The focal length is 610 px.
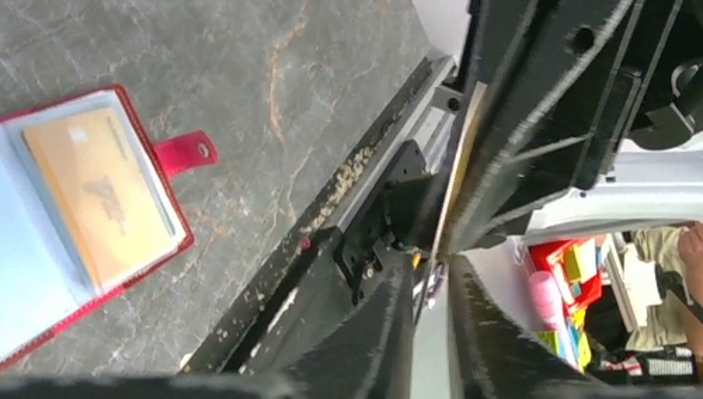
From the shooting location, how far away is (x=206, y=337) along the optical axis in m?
0.396

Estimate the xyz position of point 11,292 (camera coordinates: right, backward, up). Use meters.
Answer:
(-0.152, -0.299, -0.042)

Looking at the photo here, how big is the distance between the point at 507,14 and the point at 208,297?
0.915 feet

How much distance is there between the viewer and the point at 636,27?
0.208 metres

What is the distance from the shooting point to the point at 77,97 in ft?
1.153

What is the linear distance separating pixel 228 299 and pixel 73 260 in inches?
4.44

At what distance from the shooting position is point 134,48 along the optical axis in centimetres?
38.8

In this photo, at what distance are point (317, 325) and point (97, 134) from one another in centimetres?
21.9

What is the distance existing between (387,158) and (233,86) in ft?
0.664

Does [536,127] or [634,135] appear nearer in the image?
[536,127]

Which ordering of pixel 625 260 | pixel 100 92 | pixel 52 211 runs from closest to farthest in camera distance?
pixel 52 211, pixel 100 92, pixel 625 260

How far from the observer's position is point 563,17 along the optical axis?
18.6cm

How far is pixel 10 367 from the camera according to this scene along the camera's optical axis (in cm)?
30.1

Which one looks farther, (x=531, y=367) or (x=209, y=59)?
(x=209, y=59)

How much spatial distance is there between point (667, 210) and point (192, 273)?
372 mm

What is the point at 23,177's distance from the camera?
311 millimetres

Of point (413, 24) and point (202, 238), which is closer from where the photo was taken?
point (202, 238)

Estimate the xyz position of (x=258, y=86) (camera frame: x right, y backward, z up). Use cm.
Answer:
(-6.9, -47.6, 8.6)

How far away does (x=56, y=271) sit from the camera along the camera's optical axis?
317 millimetres

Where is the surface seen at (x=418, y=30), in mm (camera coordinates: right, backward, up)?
(84, -737, 207)

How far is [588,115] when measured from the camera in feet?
0.701

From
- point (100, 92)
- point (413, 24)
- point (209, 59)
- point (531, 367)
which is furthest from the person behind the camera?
point (413, 24)
